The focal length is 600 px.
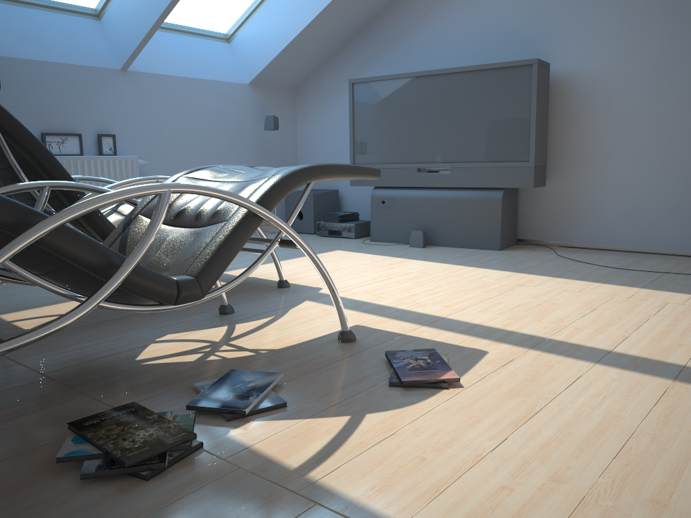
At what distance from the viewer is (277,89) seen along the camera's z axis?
6306mm

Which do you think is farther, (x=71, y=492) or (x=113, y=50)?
(x=113, y=50)

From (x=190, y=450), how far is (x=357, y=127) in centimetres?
424

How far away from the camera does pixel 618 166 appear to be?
4.53 meters

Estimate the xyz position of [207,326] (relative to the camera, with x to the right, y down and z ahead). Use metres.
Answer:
(-0.62, 0.30, 2.69)

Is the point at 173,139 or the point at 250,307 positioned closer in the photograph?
the point at 250,307

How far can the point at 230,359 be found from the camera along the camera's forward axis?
7.30 feet

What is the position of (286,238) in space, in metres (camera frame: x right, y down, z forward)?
(-0.57, -0.20, 5.75)

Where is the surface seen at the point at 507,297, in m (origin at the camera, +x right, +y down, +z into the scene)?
(0.85, 0.20, 3.14)

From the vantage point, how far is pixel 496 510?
124 cm

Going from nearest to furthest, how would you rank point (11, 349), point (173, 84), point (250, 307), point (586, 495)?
point (586, 495)
point (11, 349)
point (250, 307)
point (173, 84)

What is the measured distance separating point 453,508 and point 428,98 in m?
4.16

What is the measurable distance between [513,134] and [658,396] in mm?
3116

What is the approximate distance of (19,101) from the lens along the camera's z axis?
14.3 ft

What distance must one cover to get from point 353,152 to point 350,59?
1.17 metres

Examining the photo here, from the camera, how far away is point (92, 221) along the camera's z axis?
2.62 meters

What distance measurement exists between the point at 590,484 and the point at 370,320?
4.90 ft

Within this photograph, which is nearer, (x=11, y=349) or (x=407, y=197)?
(x=11, y=349)

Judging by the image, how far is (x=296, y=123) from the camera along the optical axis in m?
6.56

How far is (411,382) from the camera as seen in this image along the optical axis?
191 centimetres

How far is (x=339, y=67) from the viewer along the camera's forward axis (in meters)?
6.10

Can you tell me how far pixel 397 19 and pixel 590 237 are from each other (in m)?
2.67

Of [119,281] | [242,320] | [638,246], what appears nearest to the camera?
[119,281]
